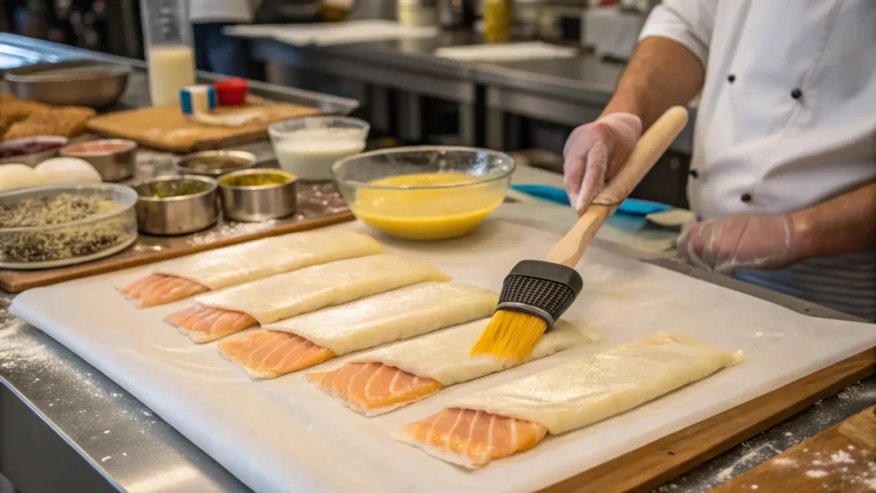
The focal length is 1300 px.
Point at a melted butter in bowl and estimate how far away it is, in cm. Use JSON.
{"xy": [429, 205], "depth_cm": 117.5}
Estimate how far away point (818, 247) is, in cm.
114.5
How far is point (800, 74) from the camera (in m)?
1.191
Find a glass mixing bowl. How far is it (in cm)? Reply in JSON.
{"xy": [425, 189], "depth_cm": 116.8}
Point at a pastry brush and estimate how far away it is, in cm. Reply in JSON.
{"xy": [557, 270], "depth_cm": 101.3}
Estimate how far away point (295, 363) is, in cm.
95.8
